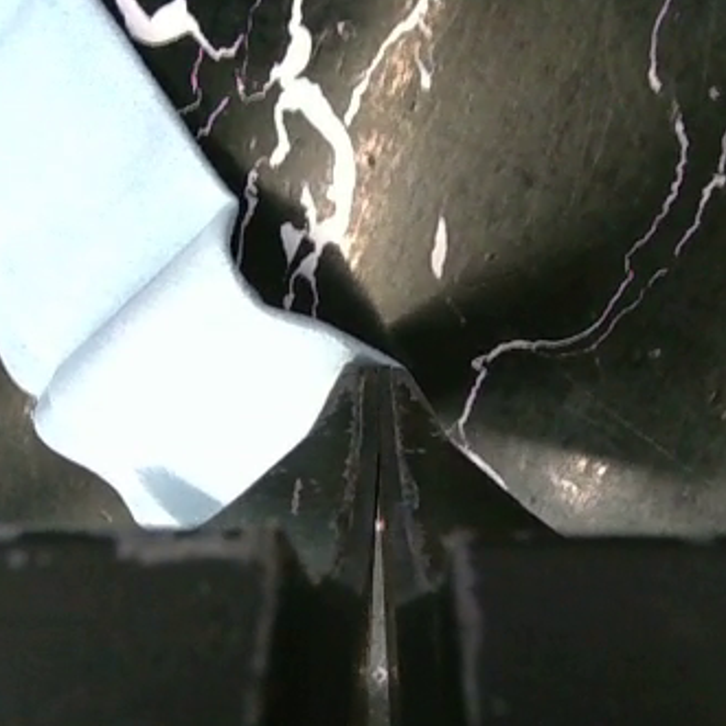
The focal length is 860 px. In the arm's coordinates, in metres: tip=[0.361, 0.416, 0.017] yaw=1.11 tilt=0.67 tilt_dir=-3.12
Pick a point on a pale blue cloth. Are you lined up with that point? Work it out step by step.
Pale blue cloth: pixel (12, 134)
Going straight down, the gripper lands at: (385, 375)
Error right in the picture ~ -0.075 m
Error up in the picture ~ 0.040 m
Picture right, in the arm's axes = (cos(yaw), sin(yaw)) = (cos(1.11), sin(1.11)) = (0.445, 0.896)
Picture up, in the arm's axes = (-sin(yaw), cos(yaw)) = (-0.896, 0.445)
Move = error right * picture right + error up * picture up = -0.075 * (0.445, 0.896) + 0.040 * (-0.896, 0.445) = (-0.069, -0.049) m
New position = tip + move = (0.361, 0.416) + (-0.069, -0.049) = (0.292, 0.367) m
Length of the move = sqrt((-0.069)**2 + (-0.049)**2) = 0.085 m
Lined up (within 0.02 m)? 0.085 >= 0.02, so no
